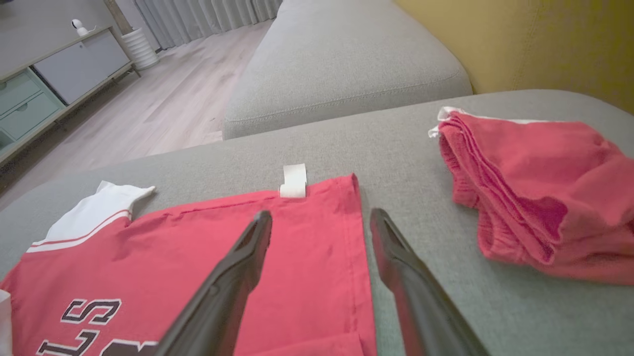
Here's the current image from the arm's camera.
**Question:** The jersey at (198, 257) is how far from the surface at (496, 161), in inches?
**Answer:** roughly 10.4 inches

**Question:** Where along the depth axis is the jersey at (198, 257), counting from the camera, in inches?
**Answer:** roughly 8.9 inches

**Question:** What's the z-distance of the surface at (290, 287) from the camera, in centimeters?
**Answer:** roughly 19.0 centimeters

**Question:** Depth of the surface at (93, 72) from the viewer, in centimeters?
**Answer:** roughly 197.2 centimeters

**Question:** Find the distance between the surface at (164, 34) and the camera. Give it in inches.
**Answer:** roughly 124.9 inches

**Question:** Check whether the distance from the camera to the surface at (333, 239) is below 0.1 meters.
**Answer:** no

